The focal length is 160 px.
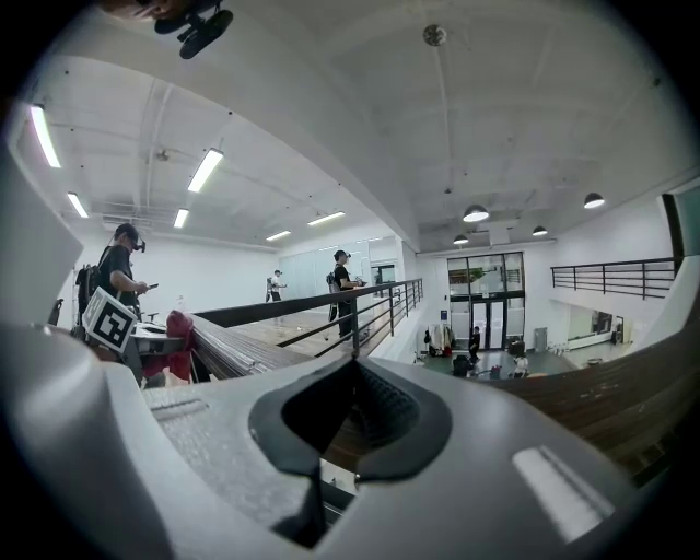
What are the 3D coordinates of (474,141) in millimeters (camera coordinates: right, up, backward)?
(2295, 2645, -2262)

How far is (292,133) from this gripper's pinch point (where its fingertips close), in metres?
1.36

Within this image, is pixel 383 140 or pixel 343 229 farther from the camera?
pixel 343 229

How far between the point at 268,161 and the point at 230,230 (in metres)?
3.48

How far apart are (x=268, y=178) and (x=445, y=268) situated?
22.997ft

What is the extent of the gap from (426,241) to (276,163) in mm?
6157

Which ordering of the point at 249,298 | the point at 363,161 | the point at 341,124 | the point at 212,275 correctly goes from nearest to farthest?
the point at 341,124
the point at 363,161
the point at 212,275
the point at 249,298

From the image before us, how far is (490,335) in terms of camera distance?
5.86 metres

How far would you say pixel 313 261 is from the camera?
5.87 metres

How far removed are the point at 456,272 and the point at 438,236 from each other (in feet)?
5.81

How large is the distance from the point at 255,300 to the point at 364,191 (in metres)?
6.11

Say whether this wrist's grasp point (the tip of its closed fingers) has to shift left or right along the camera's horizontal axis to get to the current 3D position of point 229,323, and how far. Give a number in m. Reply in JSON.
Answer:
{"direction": "left", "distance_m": 0.518}

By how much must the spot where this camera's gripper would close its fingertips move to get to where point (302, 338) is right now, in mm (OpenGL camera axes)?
(-317, -317, -819)

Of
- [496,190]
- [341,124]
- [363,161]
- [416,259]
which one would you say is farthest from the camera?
[416,259]

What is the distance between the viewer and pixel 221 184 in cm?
299.8

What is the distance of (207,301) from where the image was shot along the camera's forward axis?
4363 millimetres

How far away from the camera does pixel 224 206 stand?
395.9cm

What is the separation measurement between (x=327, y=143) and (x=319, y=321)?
424.8 cm

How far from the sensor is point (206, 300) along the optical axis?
4343mm

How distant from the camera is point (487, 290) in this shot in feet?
19.62

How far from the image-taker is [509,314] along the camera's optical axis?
5533 millimetres

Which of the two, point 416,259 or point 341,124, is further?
point 416,259

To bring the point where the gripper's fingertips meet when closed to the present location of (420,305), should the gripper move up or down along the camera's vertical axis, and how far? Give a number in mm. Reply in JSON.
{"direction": "down", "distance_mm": 874}

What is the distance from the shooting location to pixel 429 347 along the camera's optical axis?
6.64 metres

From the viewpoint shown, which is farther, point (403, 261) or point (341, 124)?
point (403, 261)

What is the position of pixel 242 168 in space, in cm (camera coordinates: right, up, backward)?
(-243.9, 230.1, -272.9)

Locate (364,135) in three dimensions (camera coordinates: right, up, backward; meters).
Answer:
(0.104, 1.831, -1.743)
